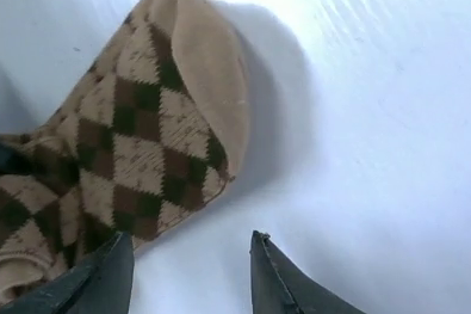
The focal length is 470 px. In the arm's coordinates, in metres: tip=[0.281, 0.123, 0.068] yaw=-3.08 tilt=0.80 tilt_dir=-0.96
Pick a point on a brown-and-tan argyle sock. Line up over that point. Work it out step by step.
Brown-and-tan argyle sock: at (144, 142)
Spot straight below the gripper: (261, 205)
Offset right in the image ≈ -0.047 m
Offset up in the image ≈ 0.026 m
Image right, in the arm's axes = (cos(yaw), sin(yaw)) = (cos(-3.08), sin(-3.08)) = (-0.998, -0.062)
Image up, in the arm's axes = (-sin(yaw), cos(yaw)) = (0.062, -0.998)
Move = offset right × image right + offset up × image up = -0.047 × (-0.998, -0.062) + 0.026 × (0.062, -0.998) = (0.049, -0.023) m
Goal = tip + move = (0.281, 0.123) + (0.049, -0.023) = (0.330, 0.100) m
Length of the move = √(0.049² + (-0.023)²) = 0.054 m
Already lined up (within 0.02 m)? 0.054 ≥ 0.02, so no
